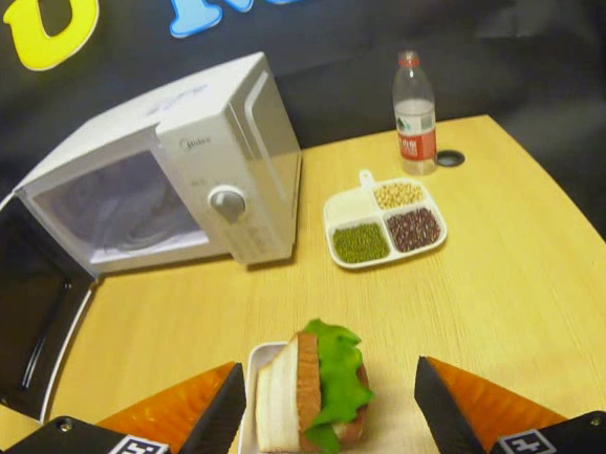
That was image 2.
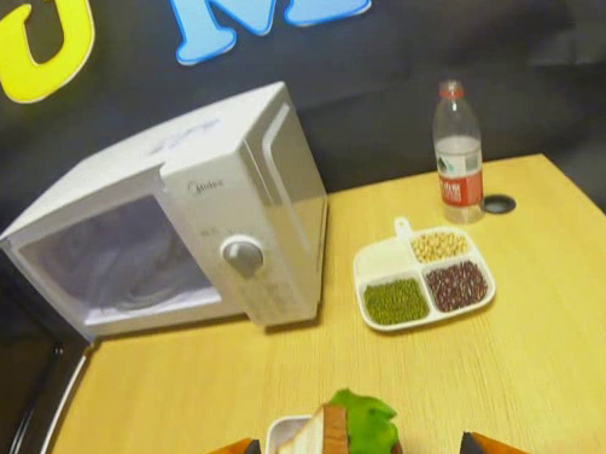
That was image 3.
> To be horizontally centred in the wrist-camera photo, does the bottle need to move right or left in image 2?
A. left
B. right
A.
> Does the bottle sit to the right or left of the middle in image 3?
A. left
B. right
B.
